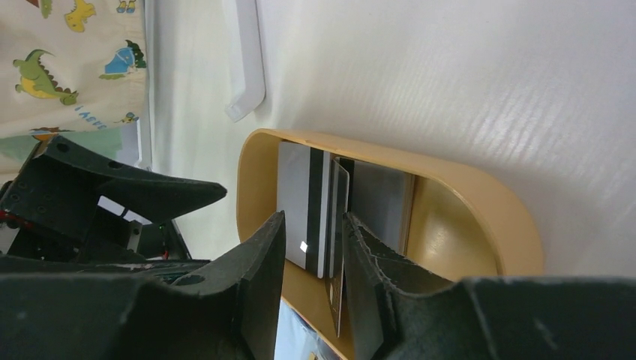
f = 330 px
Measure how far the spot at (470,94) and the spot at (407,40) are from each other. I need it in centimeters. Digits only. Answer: 4.6
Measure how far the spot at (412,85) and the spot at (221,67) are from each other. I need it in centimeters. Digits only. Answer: 25.7
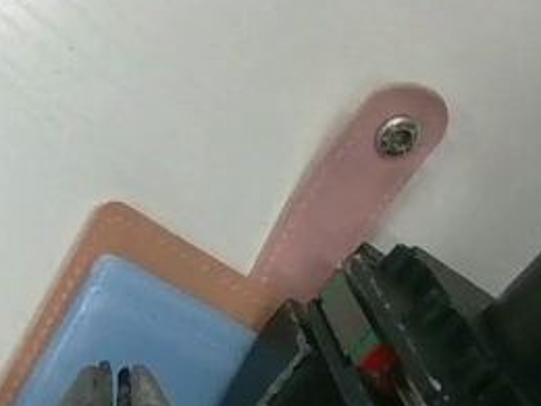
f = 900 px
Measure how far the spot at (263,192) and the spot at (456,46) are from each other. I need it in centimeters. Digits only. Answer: 6.2
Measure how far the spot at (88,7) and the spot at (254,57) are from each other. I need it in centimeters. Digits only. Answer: 3.9
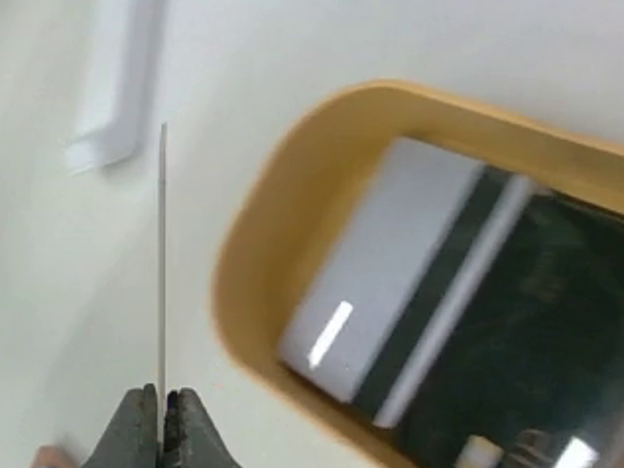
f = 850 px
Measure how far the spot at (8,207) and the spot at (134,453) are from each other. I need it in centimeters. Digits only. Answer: 39.3
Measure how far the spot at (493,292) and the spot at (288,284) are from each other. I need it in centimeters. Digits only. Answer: 7.4
